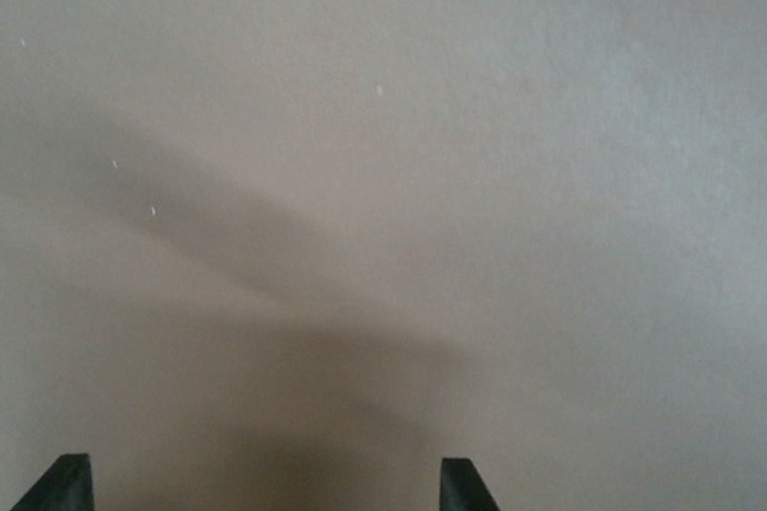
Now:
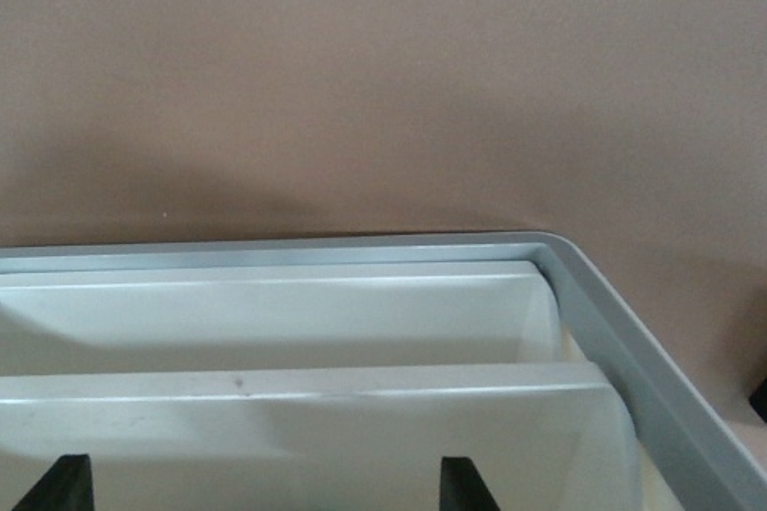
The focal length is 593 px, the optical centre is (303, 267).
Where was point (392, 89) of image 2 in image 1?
[399, 510]
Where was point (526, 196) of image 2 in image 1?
out of view
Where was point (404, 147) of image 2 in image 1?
out of view
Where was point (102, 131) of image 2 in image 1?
[179, 501]
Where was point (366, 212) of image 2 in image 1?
out of view
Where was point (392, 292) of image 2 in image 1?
out of view
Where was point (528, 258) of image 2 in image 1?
out of view
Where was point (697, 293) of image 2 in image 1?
out of view
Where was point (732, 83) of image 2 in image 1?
out of view
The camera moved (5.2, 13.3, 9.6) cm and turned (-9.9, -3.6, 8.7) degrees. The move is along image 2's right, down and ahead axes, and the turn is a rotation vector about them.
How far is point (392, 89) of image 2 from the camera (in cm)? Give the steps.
In image 1: (399, 510)
Lens distortion: small
Without the rotation = (399, 510) rotated by (9.9, 3.6, -8.7) degrees = (459, 381)
Parallax in y = 381 - 89 = 292 px
Pixels from centre = 381 - 267 = 114 px
Depth = (focal length * move down - pixels from centre * move ahead) / parallax = (593 * 13.3 - 114 * 9.6) / 292 = (7886.9 - 1094.4) / 292 = 6792.5 / 292 = 23.3 cm
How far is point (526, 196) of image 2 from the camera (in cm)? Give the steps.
In image 1: out of view, so can't triangulate
Depth ~ 25.0 cm
